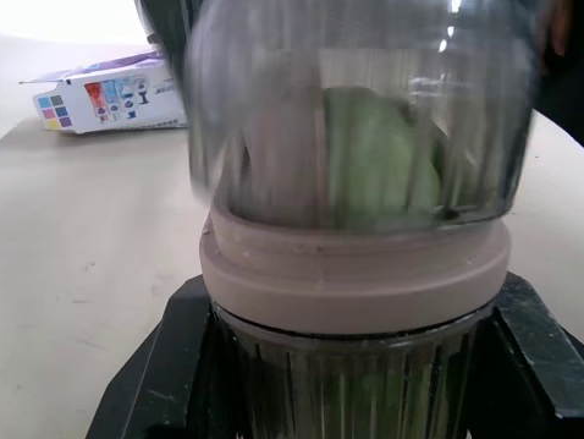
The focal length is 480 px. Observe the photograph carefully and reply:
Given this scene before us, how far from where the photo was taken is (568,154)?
0.266m

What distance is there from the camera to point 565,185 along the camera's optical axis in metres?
0.238

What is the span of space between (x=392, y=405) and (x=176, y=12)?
0.192 ft

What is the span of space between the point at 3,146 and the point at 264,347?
1.106ft

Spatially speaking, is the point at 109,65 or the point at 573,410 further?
the point at 109,65

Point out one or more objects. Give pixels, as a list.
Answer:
- clear ribbed oval soap case [356, 422]
- pinkish band [356, 279]
- clear domed lid [365, 77]
- pale green soap bar [378, 157]

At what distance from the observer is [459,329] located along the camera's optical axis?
0.061m

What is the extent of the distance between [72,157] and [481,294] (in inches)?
11.65

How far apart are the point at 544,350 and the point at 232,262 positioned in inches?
1.61

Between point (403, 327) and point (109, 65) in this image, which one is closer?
point (403, 327)

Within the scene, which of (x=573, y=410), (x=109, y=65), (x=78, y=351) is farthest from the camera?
(x=109, y=65)

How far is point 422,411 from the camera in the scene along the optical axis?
6.5 centimetres

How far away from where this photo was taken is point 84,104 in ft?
1.019

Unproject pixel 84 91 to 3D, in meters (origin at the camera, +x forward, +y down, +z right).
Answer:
(0.305, -0.082, -0.132)

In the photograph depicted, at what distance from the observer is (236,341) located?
0.065 metres

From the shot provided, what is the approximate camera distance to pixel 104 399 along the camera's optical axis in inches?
2.36

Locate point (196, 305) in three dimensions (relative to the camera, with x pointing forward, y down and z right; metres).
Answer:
(0.071, 0.013, -0.014)

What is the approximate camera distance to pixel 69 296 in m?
0.186
